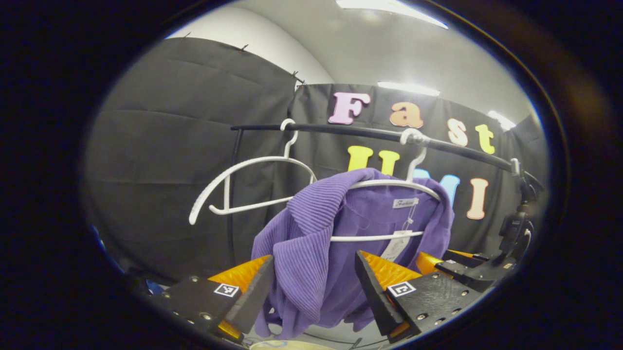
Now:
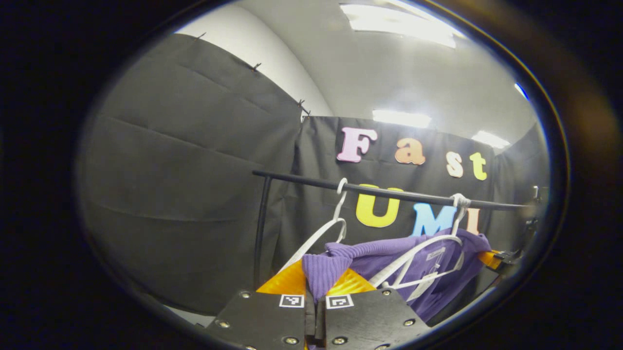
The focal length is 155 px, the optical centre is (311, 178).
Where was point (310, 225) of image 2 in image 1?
[299, 184]
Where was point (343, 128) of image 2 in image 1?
[336, 93]
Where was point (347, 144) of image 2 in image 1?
[339, 107]
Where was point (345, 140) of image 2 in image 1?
[337, 104]
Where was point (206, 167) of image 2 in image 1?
[198, 135]
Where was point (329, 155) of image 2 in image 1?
[321, 118]
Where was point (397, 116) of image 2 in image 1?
[403, 87]
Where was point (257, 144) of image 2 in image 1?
[247, 112]
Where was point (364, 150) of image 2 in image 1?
[356, 113]
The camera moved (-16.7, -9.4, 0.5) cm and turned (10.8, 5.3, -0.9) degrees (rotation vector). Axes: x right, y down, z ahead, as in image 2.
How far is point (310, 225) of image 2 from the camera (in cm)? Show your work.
Match in image 1: (299, 184)
Lens distortion: too large to triangulate
Estimated depth ≈ 103.5 cm
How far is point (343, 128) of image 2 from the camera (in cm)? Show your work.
Match in image 1: (336, 93)
Lens distortion: too large to triangulate
Estimated depth ≈ 126.3 cm
